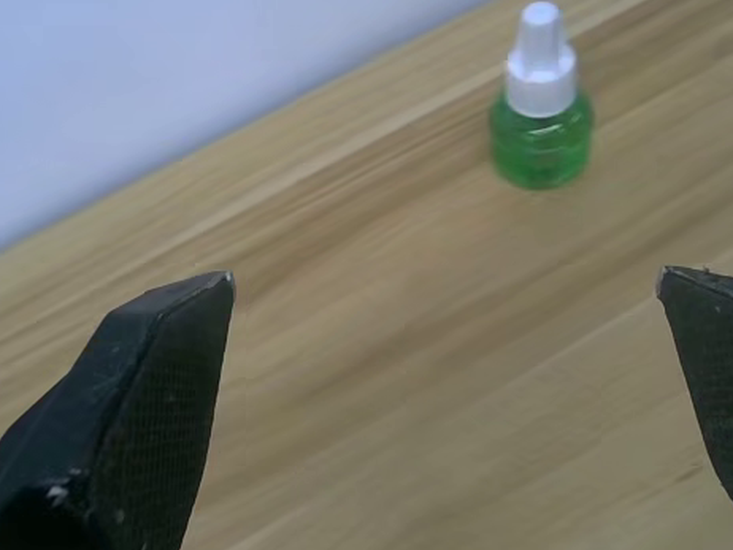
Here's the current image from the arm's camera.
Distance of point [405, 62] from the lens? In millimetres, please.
Approx. 346 millimetres.
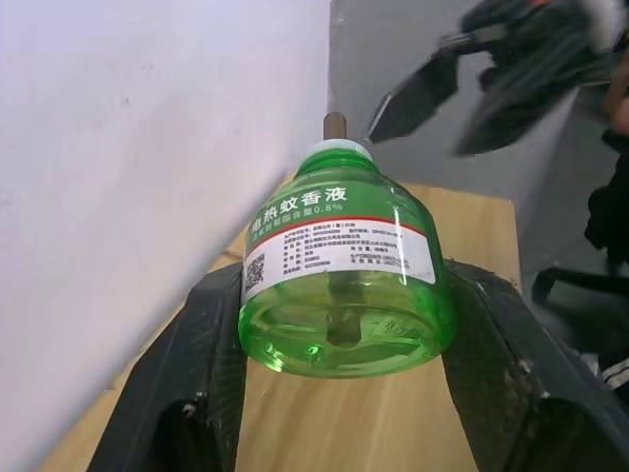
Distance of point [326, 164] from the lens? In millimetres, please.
Approx. 99 millimetres.
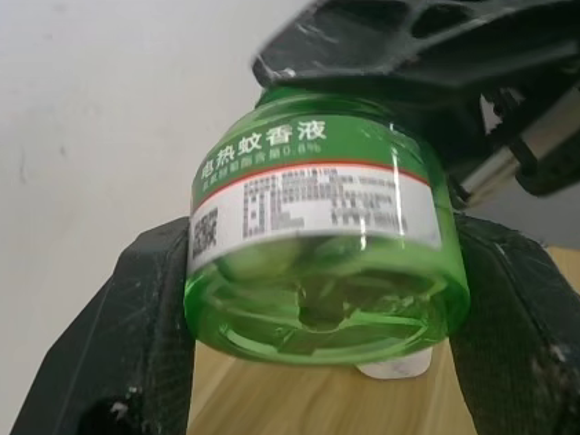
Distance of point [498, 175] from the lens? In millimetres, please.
Approx. 137 millimetres.
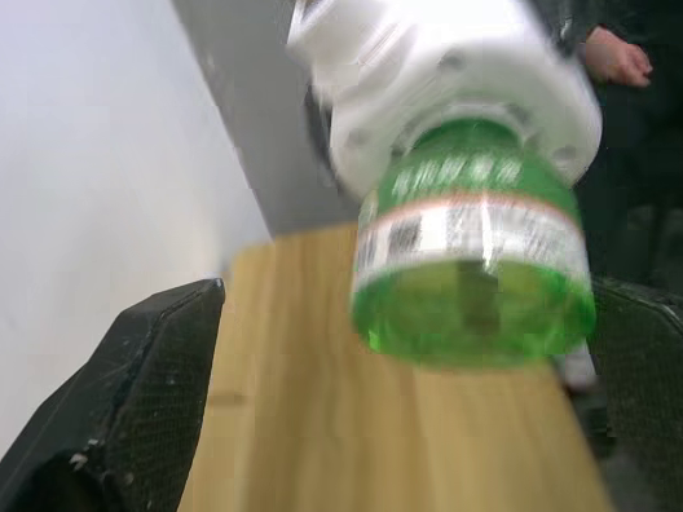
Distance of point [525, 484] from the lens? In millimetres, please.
Approx. 340 millimetres.
